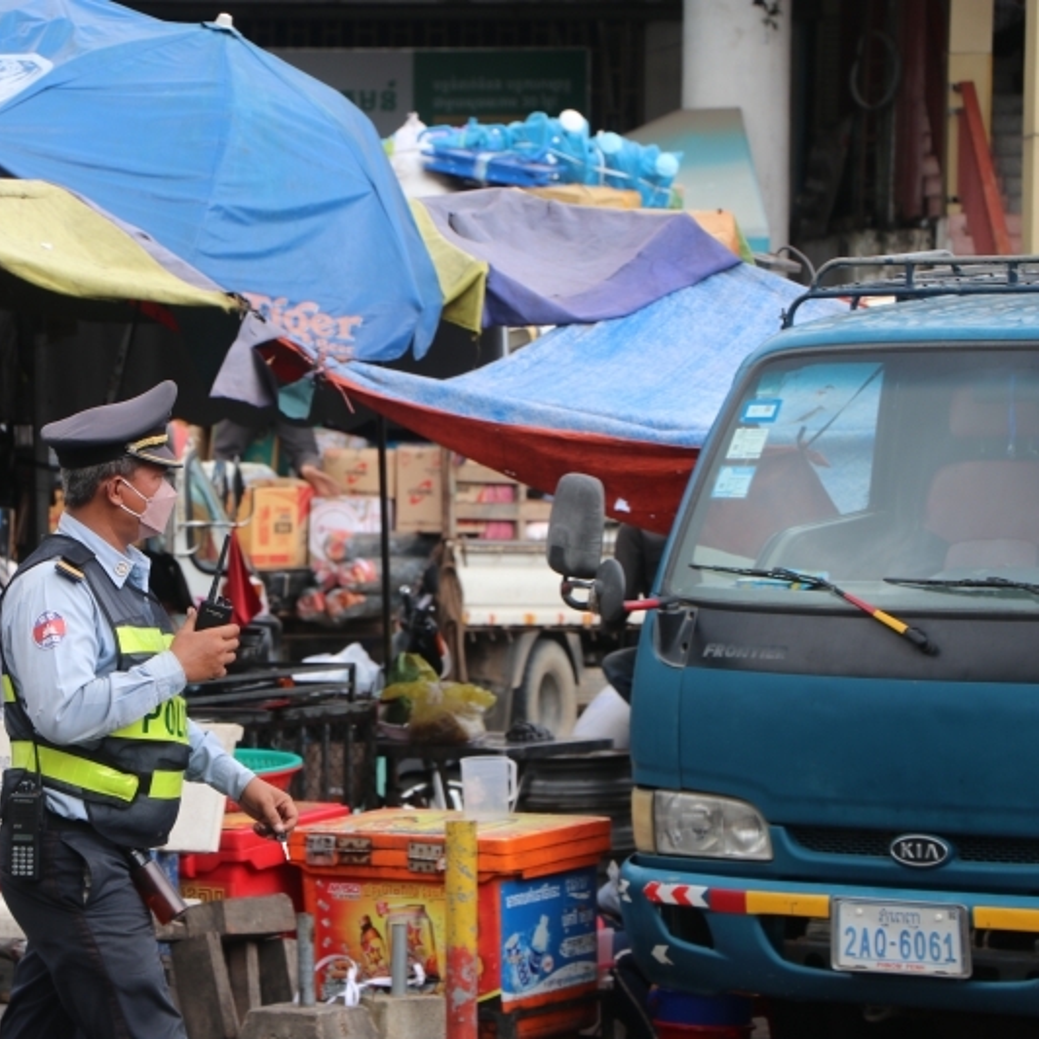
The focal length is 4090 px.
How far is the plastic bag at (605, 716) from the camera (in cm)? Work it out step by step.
Edges: (613, 686), (613, 747)
Actual span ~ 26.4 cm
Apparent span = 747 - 686 = 61 px
Depth = focal length * actual span / apparent span = 4090 * 26.4 / 61 = 1770.1 cm
